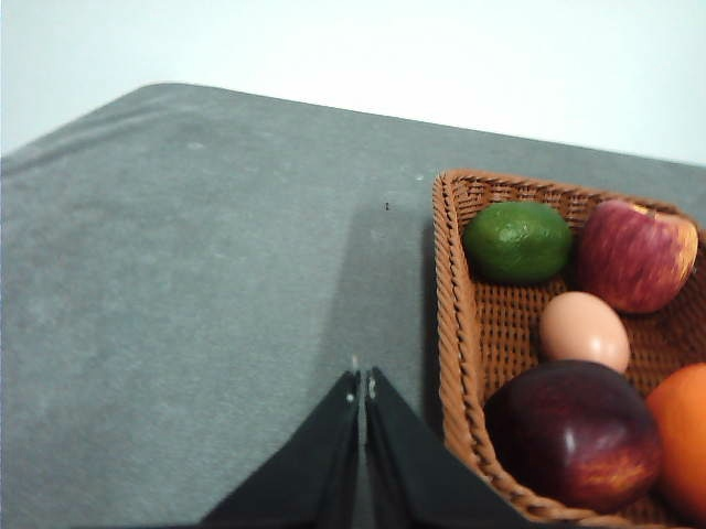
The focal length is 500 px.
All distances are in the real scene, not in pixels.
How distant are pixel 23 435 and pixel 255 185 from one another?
0.958 feet

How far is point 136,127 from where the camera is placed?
0.555m

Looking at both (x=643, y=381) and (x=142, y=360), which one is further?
(x=643, y=381)

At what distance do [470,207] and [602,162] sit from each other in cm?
37.0

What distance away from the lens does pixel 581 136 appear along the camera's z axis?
27.79 inches

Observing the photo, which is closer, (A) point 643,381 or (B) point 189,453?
(B) point 189,453

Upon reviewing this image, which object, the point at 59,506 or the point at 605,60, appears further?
the point at 605,60

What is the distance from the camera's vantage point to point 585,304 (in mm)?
286

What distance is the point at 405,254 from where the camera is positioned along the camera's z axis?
403mm

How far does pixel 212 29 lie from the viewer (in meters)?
0.680

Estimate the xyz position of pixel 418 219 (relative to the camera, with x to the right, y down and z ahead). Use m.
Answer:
(0.047, -0.040, 0.456)

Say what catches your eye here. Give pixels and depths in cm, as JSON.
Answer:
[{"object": "green avocado", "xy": [519, 241], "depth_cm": 33.1}, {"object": "red apple", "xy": [637, 257], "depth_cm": 31.6}, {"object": "orange", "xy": [684, 435], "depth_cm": 20.6}, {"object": "tan egg", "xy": [584, 328], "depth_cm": 27.3}, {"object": "dark red fruit", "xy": [574, 435], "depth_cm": 18.6}, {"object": "basket", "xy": [458, 332], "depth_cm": 22.6}]

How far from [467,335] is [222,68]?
623 mm

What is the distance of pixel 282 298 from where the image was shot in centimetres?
33.5

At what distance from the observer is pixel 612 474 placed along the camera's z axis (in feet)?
0.599

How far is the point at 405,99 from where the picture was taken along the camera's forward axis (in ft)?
2.307

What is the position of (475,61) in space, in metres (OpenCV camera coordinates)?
(0.144, -0.269, 0.667)

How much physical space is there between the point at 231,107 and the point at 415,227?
0.351 meters
